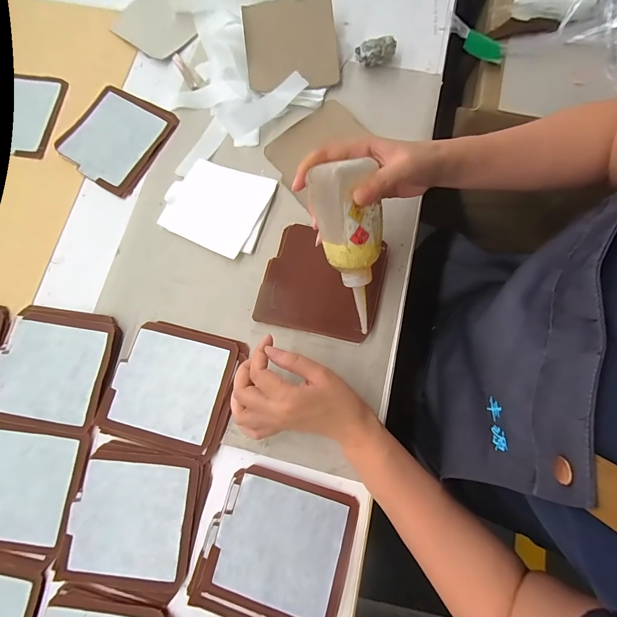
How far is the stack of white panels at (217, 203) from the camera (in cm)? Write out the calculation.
Opposite edges: (171, 185), (256, 224)
True size: about 12.2 cm
Size in the image = sqrt((256 - 171)^2 + (224 - 185)^2) = 94 px
Focal length: about 320 px
Depth = focal length * true size / size in the image = 320 * 12.2 / 94 = 41.5 cm
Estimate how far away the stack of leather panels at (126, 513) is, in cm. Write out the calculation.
Opposite edges: (150, 448), (116, 590)
True size: about 15.6 cm
Size in the image = sqrt((150 - 116)^2 + (590 - 448)^2) = 146 px
Depth = focal length * true size / size in the image = 320 * 15.6 / 146 = 34.2 cm
